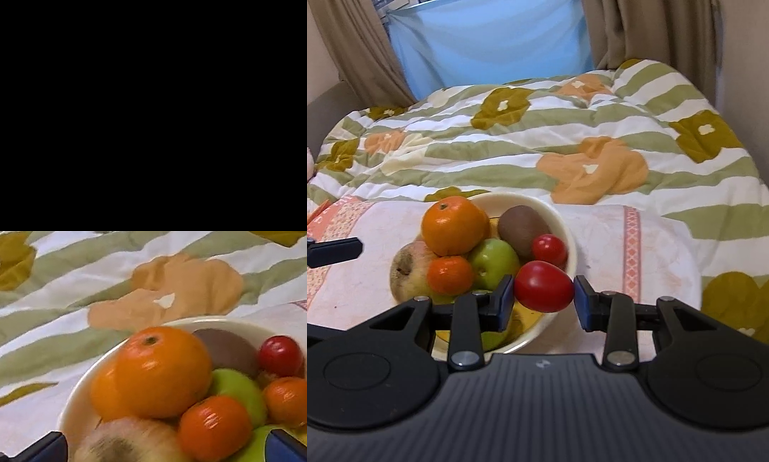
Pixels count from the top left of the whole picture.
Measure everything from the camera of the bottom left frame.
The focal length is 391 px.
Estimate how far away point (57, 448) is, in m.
0.138
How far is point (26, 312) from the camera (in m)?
0.752
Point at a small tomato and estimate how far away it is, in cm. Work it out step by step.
Pixel: (280, 353)
Opposite edges: (257, 356), (303, 356)
Span in pixels = 303 - 257 = 46 px
Real span: about 3.2 cm
Depth = focal length * real span / span in pixels = 391 * 3.2 / 46 = 27.2 cm
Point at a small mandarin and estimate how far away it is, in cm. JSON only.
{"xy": [215, 429], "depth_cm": 19.9}
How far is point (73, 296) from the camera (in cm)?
75.7
